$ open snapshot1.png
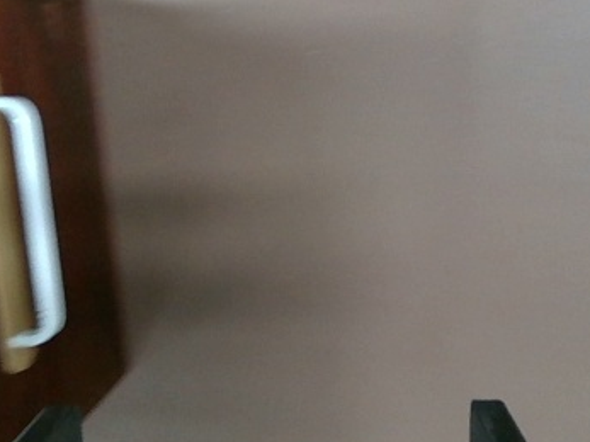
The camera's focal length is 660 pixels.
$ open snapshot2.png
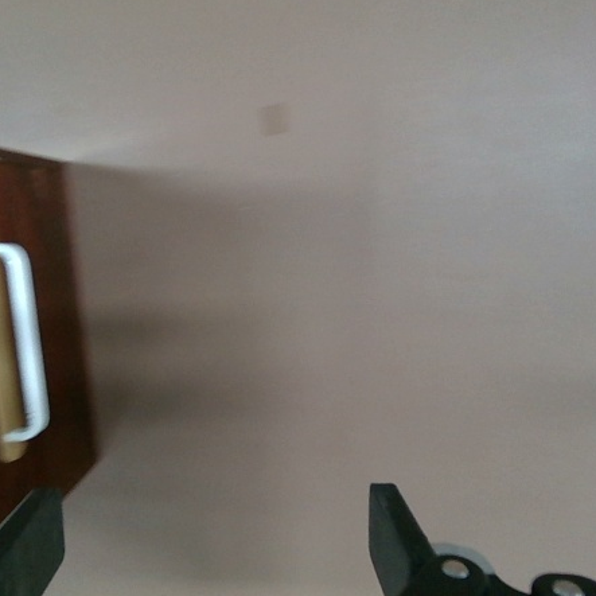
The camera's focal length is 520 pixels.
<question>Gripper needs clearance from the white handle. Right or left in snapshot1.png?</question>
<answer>Right</answer>
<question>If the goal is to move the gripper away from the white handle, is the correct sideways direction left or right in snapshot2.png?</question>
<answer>Right</answer>
